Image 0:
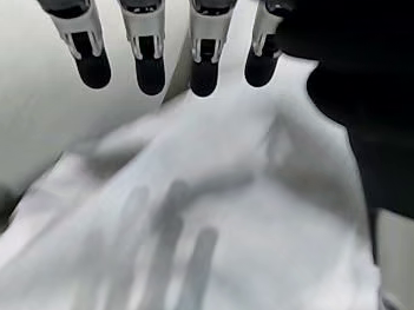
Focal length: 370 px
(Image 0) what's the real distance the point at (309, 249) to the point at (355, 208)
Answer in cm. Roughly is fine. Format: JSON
{"value_cm": 5}

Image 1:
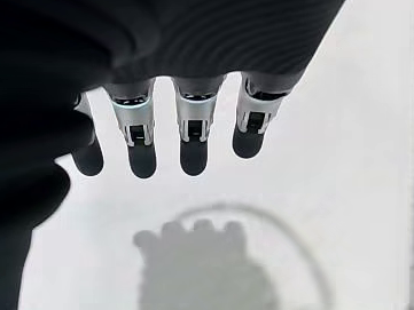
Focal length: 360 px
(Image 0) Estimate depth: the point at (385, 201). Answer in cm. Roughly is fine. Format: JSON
{"value_cm": 8}

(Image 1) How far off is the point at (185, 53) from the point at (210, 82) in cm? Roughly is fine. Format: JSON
{"value_cm": 3}

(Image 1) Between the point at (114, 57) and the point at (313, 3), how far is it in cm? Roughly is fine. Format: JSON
{"value_cm": 4}

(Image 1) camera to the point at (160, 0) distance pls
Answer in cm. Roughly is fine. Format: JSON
{"value_cm": 6}

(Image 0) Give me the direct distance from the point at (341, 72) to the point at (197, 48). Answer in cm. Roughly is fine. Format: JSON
{"value_cm": 9}

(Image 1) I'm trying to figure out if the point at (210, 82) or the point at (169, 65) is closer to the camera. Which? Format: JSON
{"value": "point at (169, 65)"}

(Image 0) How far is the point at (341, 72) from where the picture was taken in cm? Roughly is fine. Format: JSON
{"value_cm": 7}

